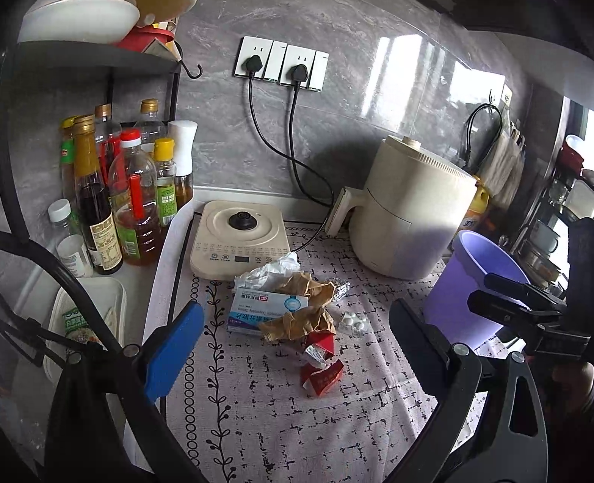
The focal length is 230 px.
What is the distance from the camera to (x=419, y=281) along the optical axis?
0.47 m

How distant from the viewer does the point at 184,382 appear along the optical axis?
0.698 feet

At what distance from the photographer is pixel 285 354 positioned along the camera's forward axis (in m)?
0.28

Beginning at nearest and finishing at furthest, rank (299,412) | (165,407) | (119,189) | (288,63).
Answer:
(165,407) < (299,412) < (119,189) < (288,63)

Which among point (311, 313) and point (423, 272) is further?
point (423, 272)

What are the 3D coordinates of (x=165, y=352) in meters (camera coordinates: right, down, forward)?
(-0.049, 0.042, 0.070)

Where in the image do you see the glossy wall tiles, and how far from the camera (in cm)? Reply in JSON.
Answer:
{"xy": [463, 77], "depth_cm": 40.0}

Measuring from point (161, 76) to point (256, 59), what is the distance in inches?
7.49

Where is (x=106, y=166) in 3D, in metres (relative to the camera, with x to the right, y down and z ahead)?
(-0.328, -0.128, 0.285)

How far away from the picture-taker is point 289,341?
0.30 metres

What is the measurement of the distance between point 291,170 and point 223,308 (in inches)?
13.24

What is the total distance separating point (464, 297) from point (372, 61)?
19.41 inches

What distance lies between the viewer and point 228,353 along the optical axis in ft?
0.86

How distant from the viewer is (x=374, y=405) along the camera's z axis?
9.26 inches

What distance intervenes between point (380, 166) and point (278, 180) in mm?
229

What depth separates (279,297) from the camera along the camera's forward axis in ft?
1.05

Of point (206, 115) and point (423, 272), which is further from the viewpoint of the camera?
point (423, 272)

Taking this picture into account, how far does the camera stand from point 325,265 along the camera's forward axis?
17.61 inches
